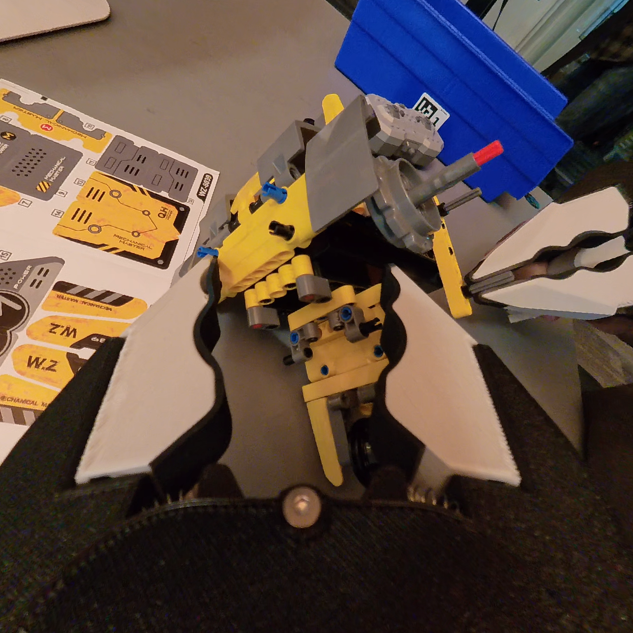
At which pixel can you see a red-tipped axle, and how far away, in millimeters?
(487,152), 108 millimeters

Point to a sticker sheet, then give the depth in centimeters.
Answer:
[40,244], 15.2 centimeters

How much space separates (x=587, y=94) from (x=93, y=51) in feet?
6.648

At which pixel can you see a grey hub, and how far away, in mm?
(404, 201), 112 mm

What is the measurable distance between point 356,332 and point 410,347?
0.147 ft

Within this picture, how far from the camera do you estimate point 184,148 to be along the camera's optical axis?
0.222 m

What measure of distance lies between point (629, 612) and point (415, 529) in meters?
0.029

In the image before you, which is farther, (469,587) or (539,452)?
(539,452)

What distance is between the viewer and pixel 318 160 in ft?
0.367

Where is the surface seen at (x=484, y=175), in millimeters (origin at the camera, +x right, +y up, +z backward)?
(207, 175, -406)

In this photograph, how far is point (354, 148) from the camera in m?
0.101

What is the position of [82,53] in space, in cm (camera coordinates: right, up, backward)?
(-16.4, 18.4, -21.6)

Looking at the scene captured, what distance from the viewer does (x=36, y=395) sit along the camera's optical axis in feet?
0.423

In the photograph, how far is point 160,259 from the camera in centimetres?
17.9

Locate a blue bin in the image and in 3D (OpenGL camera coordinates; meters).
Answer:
(446,73), at (0.140, 0.266, -0.349)

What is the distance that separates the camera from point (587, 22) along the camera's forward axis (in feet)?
14.013

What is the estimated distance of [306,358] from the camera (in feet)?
0.503

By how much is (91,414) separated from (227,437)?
0.096 feet

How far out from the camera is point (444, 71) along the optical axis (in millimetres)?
350

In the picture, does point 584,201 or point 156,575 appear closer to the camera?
point 156,575

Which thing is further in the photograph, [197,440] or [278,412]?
[278,412]
